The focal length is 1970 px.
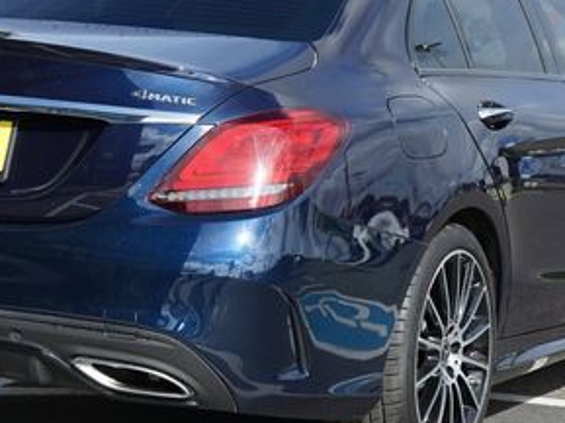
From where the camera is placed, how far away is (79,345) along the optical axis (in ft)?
16.0

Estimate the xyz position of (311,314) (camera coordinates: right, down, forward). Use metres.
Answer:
(0.07, 0.26, 5.00)

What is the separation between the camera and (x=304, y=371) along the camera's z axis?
5.01 m

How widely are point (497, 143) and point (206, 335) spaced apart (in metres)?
1.42

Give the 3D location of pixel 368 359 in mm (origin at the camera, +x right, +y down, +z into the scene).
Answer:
(227, 389, 5206)

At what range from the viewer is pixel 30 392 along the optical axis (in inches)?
266

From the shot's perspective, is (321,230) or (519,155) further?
(519,155)

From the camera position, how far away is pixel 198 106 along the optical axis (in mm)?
4889

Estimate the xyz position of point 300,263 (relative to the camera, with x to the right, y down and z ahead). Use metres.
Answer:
(0.04, 0.13, 4.93)

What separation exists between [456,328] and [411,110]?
2.24 ft

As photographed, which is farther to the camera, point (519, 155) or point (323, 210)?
point (519, 155)

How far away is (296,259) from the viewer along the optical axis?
16.2 feet

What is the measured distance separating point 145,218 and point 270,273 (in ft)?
1.11

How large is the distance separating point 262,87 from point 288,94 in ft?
0.25

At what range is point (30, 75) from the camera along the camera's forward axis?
5.00m

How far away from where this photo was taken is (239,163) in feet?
16.0

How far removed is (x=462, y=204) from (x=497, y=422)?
128cm

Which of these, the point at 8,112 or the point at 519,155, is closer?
the point at 8,112

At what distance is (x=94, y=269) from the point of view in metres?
4.86

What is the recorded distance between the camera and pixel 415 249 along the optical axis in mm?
5341

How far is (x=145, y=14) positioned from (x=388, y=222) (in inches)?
36.1
